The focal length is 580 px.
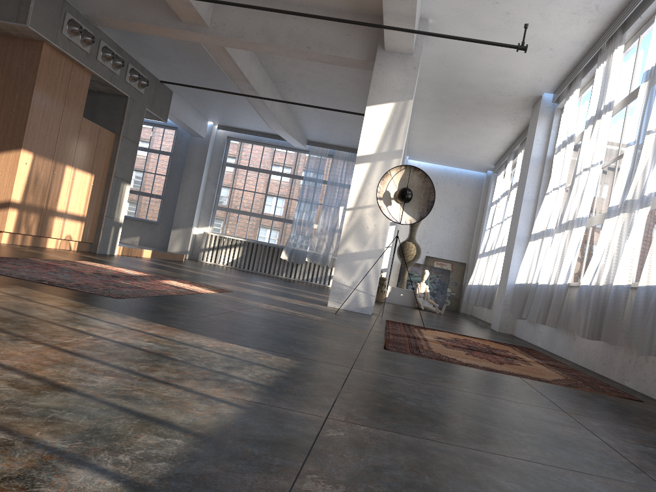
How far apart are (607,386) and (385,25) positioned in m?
4.76

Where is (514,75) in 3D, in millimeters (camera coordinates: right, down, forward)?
(2885, -2634, 8873)

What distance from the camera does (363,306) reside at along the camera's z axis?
24.6 feet

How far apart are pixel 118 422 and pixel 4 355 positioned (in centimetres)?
72

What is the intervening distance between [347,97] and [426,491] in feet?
36.0

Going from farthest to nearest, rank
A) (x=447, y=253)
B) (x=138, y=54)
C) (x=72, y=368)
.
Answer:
1. (x=447, y=253)
2. (x=138, y=54)
3. (x=72, y=368)

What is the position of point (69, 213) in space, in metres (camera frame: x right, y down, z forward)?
(-3.98, -0.50, 9.09)

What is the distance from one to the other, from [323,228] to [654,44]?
1131cm

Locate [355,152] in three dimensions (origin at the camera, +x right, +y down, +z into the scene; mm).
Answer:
(785, -2641, 16364)

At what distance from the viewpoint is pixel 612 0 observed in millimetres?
6263

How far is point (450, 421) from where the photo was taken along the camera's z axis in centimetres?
216

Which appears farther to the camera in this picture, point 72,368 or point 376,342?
point 376,342

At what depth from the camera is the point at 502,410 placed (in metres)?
2.57

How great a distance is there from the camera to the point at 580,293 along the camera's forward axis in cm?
552

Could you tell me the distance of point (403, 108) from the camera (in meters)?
7.60

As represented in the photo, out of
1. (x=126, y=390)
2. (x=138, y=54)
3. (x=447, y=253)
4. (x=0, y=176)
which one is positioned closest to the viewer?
(x=126, y=390)

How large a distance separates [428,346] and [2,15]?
6620 mm

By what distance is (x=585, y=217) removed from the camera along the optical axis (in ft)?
20.8

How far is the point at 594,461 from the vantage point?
1949 millimetres

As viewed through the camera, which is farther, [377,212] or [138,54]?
[138,54]

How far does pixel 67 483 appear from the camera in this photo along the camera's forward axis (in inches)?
42.4

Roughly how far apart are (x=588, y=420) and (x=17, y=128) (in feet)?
25.3

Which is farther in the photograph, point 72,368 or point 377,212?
point 377,212
